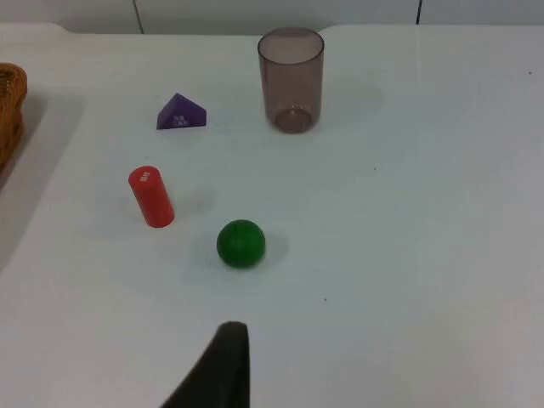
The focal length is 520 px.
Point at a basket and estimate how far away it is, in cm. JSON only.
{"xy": [15, 89], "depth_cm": 57.3}
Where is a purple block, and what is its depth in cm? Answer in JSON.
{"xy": [180, 112], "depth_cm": 60.0}
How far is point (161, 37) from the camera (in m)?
0.753
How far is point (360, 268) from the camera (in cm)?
46.0
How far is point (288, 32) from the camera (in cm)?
55.3
